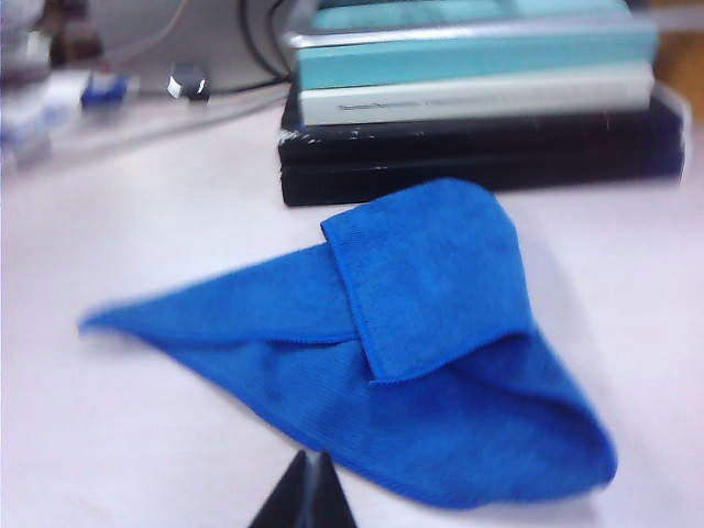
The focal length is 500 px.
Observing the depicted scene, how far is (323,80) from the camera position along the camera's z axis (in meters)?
0.369

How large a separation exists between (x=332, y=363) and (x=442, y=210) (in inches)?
4.81

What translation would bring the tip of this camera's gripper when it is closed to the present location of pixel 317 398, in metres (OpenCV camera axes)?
(-0.010, 0.026, 0.137)

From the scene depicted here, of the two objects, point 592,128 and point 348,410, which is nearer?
point 348,410

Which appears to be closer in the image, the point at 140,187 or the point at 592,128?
the point at 592,128

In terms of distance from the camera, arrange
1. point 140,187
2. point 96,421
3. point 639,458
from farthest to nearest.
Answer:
point 140,187 → point 96,421 → point 639,458

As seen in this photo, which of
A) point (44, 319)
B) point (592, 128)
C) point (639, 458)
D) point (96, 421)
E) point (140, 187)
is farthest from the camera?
point (140, 187)

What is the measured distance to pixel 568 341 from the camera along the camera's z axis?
261 mm

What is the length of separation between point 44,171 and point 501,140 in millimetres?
402

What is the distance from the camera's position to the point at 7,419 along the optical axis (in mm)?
250

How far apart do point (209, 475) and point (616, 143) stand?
0.338m

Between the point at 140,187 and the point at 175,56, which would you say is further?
the point at 175,56

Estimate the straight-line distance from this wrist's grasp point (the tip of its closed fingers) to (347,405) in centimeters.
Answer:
13.4

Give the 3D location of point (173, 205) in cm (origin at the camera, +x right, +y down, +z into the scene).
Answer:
(-14.6, -4.5, 39.7)

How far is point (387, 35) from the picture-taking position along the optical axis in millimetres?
362

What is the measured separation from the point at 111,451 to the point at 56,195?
0.910 feet

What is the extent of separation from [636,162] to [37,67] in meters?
0.661

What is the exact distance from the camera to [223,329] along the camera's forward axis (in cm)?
27.4

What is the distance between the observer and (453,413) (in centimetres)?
21.8

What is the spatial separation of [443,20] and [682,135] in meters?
0.196

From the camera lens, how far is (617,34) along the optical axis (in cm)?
35.5

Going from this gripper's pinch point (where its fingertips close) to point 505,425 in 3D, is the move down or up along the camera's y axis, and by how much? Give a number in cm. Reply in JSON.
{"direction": "down", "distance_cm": 3.0}

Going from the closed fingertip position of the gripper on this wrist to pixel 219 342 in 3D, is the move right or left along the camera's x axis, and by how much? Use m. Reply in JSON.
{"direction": "left", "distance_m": 0.065}

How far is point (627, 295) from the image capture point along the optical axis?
0.932 feet

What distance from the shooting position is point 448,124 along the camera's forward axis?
1.195 feet

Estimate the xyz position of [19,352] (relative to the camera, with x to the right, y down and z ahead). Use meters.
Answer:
(-0.192, 0.051, 0.285)

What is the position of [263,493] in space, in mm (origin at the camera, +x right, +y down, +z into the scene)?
(-40, 96, 210)
